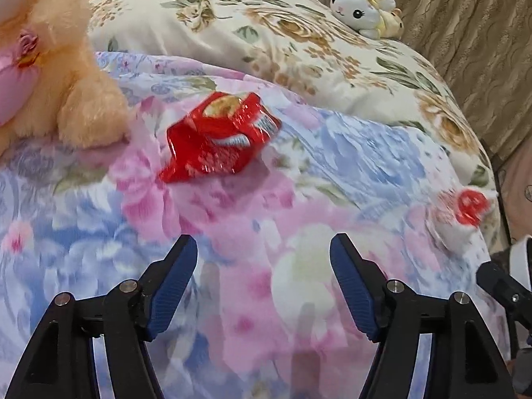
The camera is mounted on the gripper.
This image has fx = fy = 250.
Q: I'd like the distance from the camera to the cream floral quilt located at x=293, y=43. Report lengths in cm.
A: I'd say 36.3 cm.
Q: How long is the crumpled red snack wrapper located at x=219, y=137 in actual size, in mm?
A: 89 mm, roughly.
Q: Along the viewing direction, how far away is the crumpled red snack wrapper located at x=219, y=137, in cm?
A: The depth is 14.0 cm.
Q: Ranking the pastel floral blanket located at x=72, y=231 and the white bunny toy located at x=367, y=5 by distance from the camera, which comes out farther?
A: The white bunny toy is deeper.
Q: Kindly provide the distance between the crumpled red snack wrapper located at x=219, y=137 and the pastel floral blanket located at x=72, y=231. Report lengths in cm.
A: Looks like 11.2 cm.
